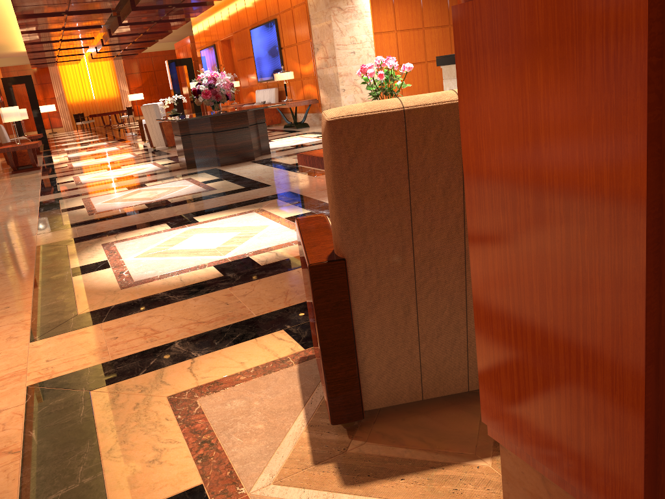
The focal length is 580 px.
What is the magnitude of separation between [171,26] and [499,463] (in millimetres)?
19746

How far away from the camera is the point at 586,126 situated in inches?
28.9

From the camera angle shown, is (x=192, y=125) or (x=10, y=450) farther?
(x=192, y=125)

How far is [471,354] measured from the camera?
1.72 meters

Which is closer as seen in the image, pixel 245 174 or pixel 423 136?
pixel 423 136

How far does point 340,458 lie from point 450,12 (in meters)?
14.3

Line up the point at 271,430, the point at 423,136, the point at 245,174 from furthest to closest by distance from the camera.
the point at 245,174 > the point at 271,430 > the point at 423,136

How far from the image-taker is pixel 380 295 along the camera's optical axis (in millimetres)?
1600

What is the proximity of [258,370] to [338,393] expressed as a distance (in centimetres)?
60

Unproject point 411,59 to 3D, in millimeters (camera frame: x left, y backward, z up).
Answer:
(-1931, -14082, 4085)

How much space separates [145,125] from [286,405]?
11595 millimetres

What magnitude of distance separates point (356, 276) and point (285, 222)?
292cm

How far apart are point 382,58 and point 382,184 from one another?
265 centimetres

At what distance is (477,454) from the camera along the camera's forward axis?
61.7 inches

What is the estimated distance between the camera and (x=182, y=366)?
2.31 m

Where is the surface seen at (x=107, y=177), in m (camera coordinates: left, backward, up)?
(3.45, -8.83, 0.76)

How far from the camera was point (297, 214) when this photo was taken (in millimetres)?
4685

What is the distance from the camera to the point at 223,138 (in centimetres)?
818

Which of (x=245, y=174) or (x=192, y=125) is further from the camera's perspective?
(x=192, y=125)

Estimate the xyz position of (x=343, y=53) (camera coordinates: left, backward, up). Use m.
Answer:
(-0.22, -12.05, 3.62)

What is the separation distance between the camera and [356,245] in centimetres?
153

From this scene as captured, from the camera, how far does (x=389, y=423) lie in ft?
5.77

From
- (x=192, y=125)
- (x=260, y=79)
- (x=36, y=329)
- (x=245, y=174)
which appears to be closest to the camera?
(x=36, y=329)
